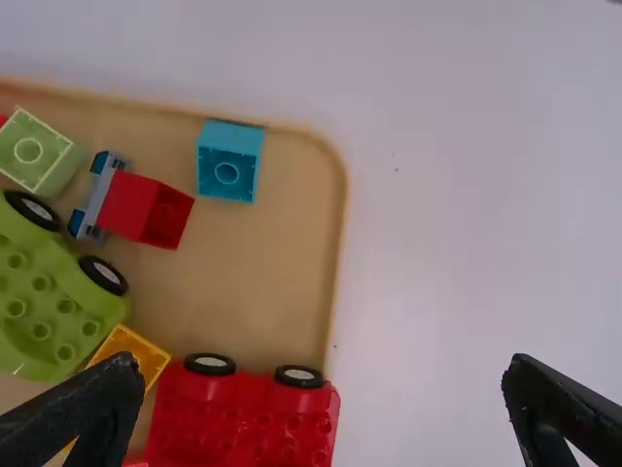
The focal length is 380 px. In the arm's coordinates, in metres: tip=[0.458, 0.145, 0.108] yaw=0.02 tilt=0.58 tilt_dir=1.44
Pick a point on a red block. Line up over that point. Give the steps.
Red block: at (150, 210)
Spot straight below the gripper: (299, 322)
Offset right in the picture ≈ -0.077 m
Offset up in the picture ≈ 0.061 m
Picture right, in the arm's axes = (cos(yaw), sin(yaw)) = (cos(0.02), sin(0.02)) = (1.000, 0.020)
Picture up, in the arm's axes = (-sin(yaw), cos(yaw)) = (-0.020, 1.000)
Move = offset right × picture right + offset up × picture up = -0.077 × (1.000, 0.020) + 0.061 × (-0.020, 1.000) = (-0.078, 0.059) m
New position = tip + move = (0.458, 0.145) + (-0.078, 0.059) = (0.380, 0.204) m
Length of the move = √((-0.078)² + 0.059²) = 0.098 m
Lined up before moving (within 0.02 m)? 0.098 ≥ 0.02, so no
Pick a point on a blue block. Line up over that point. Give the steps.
Blue block: at (228, 161)
Spot straight below the gripper: (299, 322)
Offset right in the picture ≈ -0.038 m
Offset up in the picture ≈ 0.088 m
Picture right, in the arm's axes = (cos(yaw), sin(yaw)) = (cos(0.02), sin(0.02)) = (1.000, 0.020)
Picture up, in the arm's axes = (-sin(yaw), cos(yaw)) = (-0.020, 1.000)
Move = offset right × picture right + offset up × picture up = -0.038 × (1.000, 0.020) + 0.088 × (-0.020, 1.000) = (-0.040, 0.087) m
New position = tip + move = (0.458, 0.145) + (-0.040, 0.087) = (0.418, 0.232) m
Length of the move = √((-0.040)² + 0.087²) = 0.096 m
Lined up before moving (within 0.02 m)? 0.096 ≥ 0.02, so no
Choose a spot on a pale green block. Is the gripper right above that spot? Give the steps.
Pale green block: at (38, 150)
Spot straight below the gripper: (299, 322)
Offset right in the picture ≈ -0.135 m
Offset up in the picture ≈ 0.092 m
Picture right, in the arm's axes = (cos(yaw), sin(yaw)) = (cos(0.02), sin(0.02)) = (1.000, 0.020)
Picture up, in the arm's axes = (-sin(yaw), cos(yaw)) = (-0.020, 1.000)
Move = offset right × picture right + offset up × picture up = -0.135 × (1.000, 0.020) + 0.092 × (-0.020, 1.000) = (-0.137, 0.089) m
New position = tip + move = (0.458, 0.145) + (-0.137, 0.089) = (0.321, 0.234) m
Length of the move = √((-0.137)² + 0.089²) = 0.163 m
Lined up (within 0.02 m)? 0.163 ≥ 0.02, so no
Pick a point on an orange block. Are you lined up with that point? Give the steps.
Orange block: at (142, 351)
Spot straight below the gripper: (299, 322)
Offset right in the picture ≈ -0.083 m
Offset up in the picture ≈ -0.012 m
Picture right, in the arm's axes = (cos(yaw), sin(yaw)) = (cos(0.02), sin(0.02)) = (1.000, 0.020)
Picture up, in the arm's axes = (-sin(yaw), cos(yaw)) = (-0.020, 1.000)
Move = offset right × picture right + offset up × picture up = -0.083 × (1.000, 0.020) + (-0.012) × (-0.020, 1.000) = (-0.083, -0.014) m
New position = tip + move = (0.458, 0.145) + (-0.083, -0.014) = (0.375, 0.131) m
Length of the move = √((-0.083)² + (-0.014)²) = 0.084 m
Lined up (within 0.02 m)? 0.084 ≥ 0.02, so no
